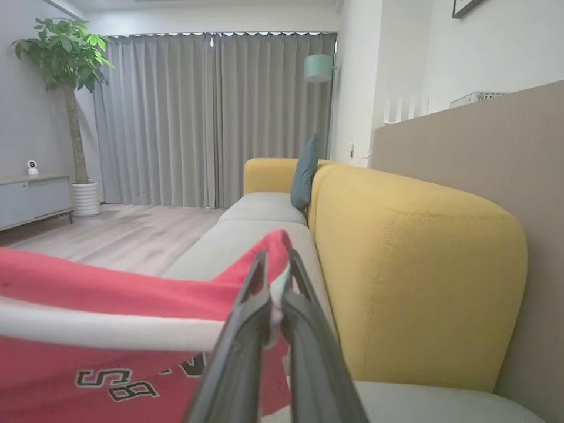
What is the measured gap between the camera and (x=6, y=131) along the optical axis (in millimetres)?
2513

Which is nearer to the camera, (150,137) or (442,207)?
(442,207)

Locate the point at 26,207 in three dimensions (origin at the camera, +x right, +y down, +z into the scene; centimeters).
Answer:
(-210.9, -4.1, 229.9)

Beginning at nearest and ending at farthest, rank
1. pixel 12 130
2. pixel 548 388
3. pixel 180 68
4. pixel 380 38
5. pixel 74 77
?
1. pixel 548 388
2. pixel 380 38
3. pixel 12 130
4. pixel 74 77
5. pixel 180 68

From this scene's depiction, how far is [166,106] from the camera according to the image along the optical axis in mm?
3670

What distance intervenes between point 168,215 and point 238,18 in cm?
241.2

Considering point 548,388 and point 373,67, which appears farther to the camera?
point 373,67

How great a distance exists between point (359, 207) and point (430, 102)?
122.9cm

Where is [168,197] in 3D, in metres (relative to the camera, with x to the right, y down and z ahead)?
(-1.519, -0.182, 3.858)

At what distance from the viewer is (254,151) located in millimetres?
3743

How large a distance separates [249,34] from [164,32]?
1.013 m

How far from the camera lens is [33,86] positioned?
279.7 cm

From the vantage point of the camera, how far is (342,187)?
104.9 cm

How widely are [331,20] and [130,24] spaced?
2355 mm

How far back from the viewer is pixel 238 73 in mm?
3596

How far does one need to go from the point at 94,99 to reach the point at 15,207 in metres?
2.053

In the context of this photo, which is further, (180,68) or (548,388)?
(180,68)

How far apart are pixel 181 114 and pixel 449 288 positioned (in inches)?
148.37

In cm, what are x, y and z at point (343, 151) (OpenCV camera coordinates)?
(54.0, -51.7, 259.9)

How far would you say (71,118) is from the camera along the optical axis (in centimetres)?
304.4

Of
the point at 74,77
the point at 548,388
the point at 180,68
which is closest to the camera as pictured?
the point at 548,388

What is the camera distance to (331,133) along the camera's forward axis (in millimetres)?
3644

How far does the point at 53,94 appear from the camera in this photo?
10.003 ft
